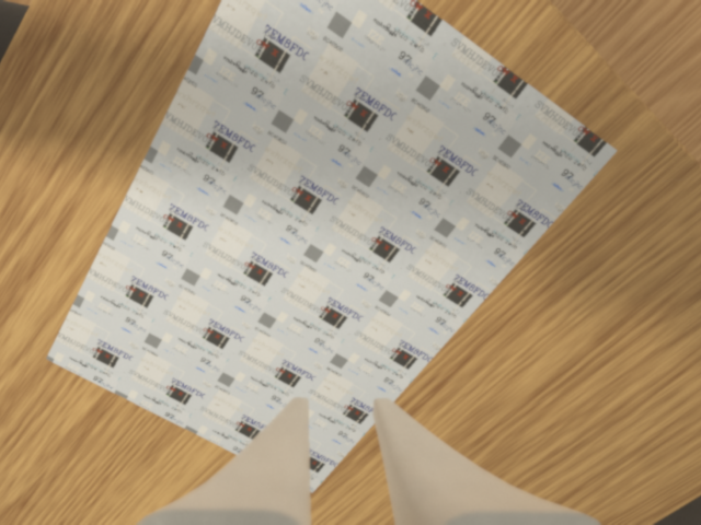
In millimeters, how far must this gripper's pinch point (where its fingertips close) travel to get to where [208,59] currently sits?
193

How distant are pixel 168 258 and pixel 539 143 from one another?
21.6cm

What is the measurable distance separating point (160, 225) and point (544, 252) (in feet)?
0.729

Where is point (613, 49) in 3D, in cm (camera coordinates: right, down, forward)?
(49.2, -40.1, 93.7)

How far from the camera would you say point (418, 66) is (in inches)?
9.44

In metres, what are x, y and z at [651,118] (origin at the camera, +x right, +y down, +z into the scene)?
(0.152, -0.074, 0.256)

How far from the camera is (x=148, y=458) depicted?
1.086ft

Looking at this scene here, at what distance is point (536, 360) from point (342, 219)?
0.155 metres

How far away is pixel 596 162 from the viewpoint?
26.3 centimetres

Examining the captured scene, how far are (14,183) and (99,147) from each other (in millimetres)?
56

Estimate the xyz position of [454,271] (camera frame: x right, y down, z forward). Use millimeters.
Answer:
(60, 5, 284)

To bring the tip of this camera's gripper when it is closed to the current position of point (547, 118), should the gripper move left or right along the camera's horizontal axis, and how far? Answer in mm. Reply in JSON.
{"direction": "right", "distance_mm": 103}

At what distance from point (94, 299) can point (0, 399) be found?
0.114 metres

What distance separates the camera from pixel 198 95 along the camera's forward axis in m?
0.239

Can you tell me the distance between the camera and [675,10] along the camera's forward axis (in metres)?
0.918

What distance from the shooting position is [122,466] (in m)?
0.333

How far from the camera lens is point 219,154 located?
9.88 inches

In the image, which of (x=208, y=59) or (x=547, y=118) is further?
(x=547, y=118)

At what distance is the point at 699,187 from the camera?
27.1cm

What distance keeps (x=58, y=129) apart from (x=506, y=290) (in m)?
0.269

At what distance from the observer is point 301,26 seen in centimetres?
23.0
